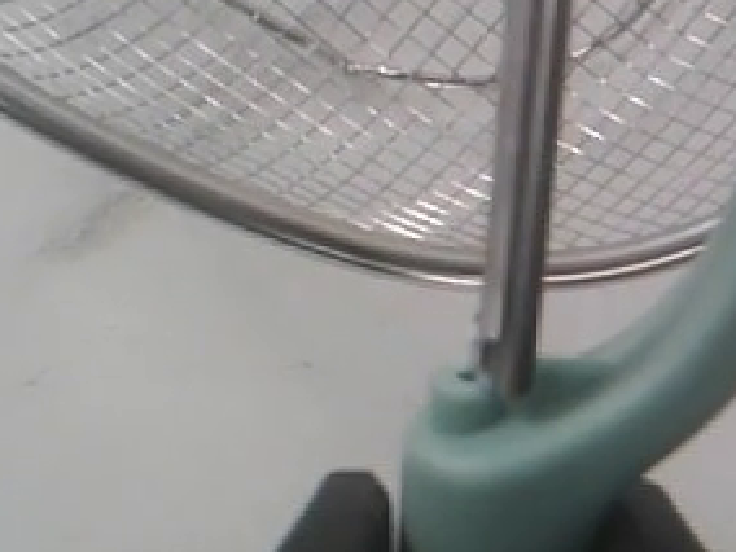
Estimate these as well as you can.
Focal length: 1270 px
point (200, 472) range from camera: 27.1 centimeters
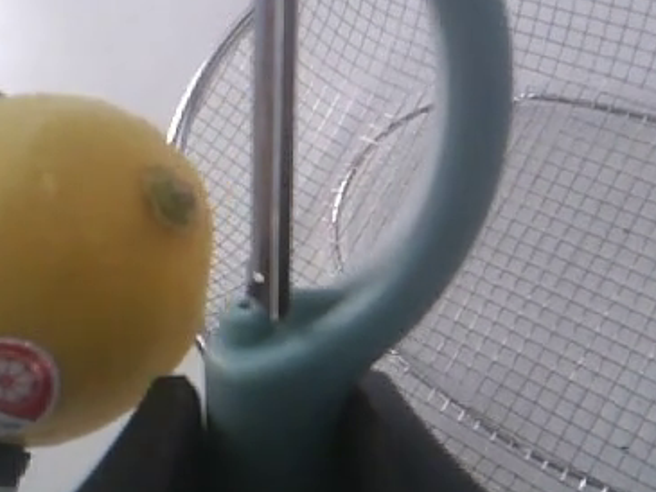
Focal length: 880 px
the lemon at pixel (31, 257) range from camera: 12.4 centimeters
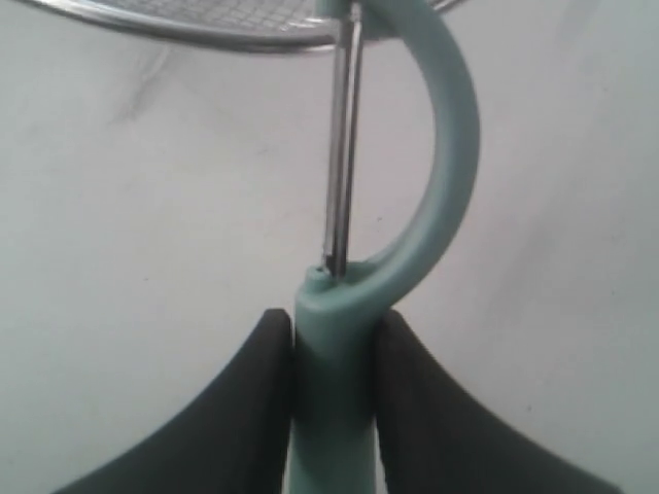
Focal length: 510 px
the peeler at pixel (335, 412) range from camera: 9.3 centimeters
